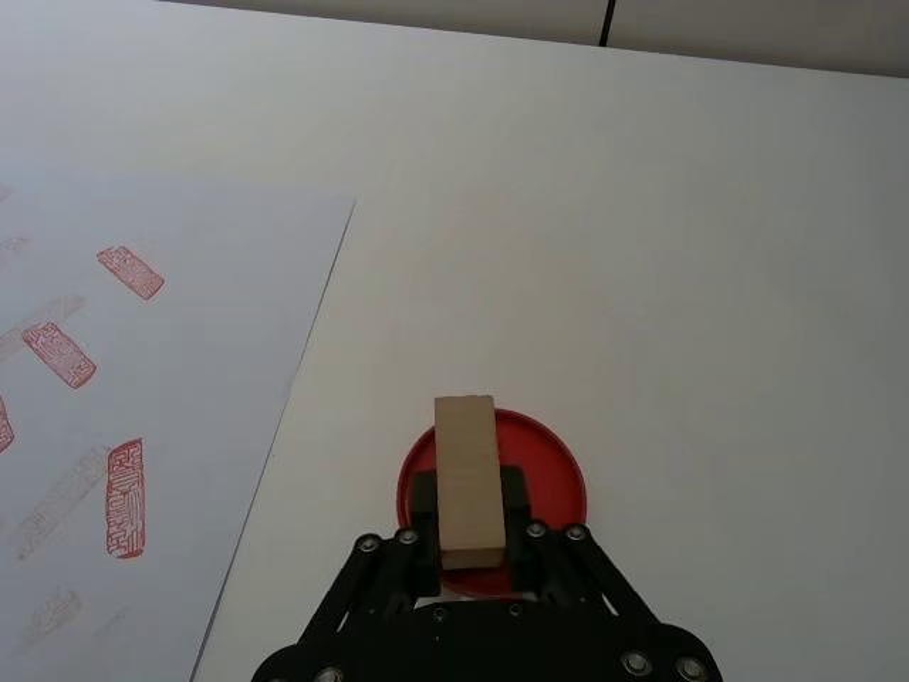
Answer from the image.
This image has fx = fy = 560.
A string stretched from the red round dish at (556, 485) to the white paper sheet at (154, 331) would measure 17.4 centimetres.
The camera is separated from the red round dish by 19.6 centimetres.
